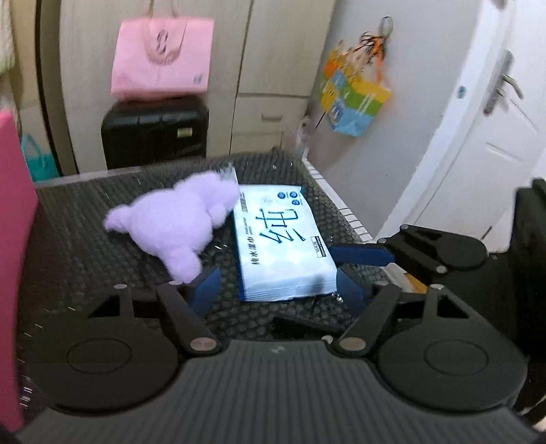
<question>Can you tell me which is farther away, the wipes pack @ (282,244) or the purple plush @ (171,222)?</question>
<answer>The wipes pack is further away.</answer>
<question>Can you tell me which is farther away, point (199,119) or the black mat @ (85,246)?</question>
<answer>Point (199,119) is further away.</answer>
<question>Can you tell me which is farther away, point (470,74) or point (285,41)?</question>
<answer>Point (285,41) is further away.</answer>
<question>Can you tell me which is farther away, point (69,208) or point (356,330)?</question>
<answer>Point (69,208) is further away.</answer>
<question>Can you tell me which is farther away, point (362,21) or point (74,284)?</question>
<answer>Point (362,21) is further away.</answer>
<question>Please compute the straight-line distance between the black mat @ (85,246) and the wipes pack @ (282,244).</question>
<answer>That's roughly 0.175 metres.</answer>
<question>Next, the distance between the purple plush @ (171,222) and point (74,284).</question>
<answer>Best guess: 0.101 metres.</answer>
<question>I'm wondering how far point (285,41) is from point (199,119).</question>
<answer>Looks like 0.477 metres.</answer>
